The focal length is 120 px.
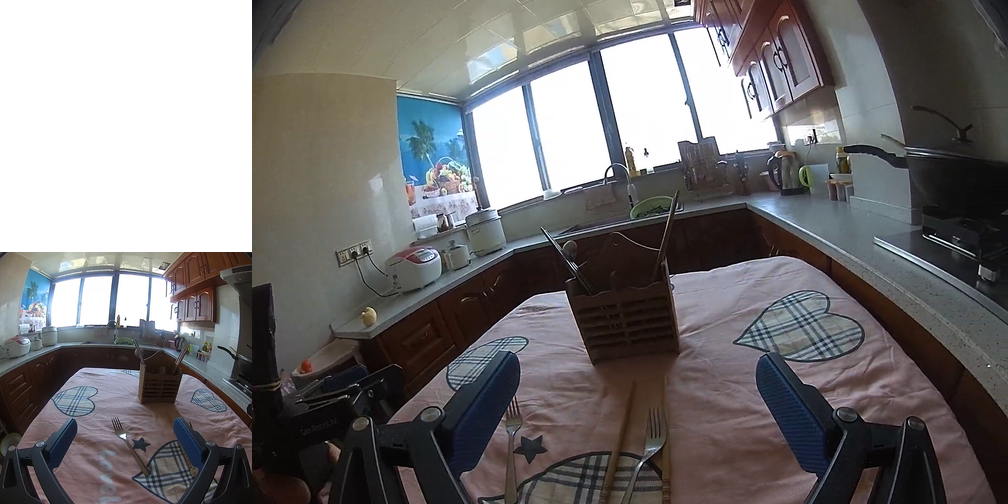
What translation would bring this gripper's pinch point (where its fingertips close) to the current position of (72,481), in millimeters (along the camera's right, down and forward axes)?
(-108, 166, 33)

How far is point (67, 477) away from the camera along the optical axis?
0.165 metres

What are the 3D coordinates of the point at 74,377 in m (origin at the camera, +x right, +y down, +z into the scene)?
(-0.298, -0.004, 0.659)

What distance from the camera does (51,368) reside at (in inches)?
55.04

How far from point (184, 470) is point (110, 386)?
18.62 inches

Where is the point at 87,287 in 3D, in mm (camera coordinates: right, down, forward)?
(-734, -1756, 1777)

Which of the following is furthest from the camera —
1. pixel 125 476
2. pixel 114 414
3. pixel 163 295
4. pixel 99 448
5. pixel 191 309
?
pixel 163 295

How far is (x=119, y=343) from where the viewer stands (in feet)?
6.336

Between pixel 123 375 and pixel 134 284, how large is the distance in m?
1.983

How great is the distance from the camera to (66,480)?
15.8 centimetres

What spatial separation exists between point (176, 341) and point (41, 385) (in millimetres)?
1971

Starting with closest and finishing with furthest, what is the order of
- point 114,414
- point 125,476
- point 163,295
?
point 125,476 → point 114,414 → point 163,295

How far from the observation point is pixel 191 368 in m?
0.986

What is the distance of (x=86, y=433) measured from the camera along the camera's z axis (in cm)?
30.1

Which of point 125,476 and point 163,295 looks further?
point 163,295

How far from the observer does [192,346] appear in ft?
5.045

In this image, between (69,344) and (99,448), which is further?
(69,344)

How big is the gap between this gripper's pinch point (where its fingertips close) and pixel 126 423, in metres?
0.254

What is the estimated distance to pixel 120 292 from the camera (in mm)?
1800

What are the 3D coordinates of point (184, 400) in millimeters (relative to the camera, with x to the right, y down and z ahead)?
(269, 102, 509)

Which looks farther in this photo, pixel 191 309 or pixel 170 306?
pixel 170 306

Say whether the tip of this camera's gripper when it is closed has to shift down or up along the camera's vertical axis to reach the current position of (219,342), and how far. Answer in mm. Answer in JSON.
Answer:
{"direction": "up", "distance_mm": 424}

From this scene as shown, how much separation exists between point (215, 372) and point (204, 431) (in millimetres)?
791

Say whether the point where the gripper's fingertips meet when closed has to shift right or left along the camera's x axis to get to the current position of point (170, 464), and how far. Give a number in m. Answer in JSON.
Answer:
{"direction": "right", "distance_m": 0.111}

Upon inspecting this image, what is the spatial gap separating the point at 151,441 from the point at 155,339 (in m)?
2.031

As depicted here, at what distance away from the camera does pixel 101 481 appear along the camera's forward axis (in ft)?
0.576

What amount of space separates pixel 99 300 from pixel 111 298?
23.3cm
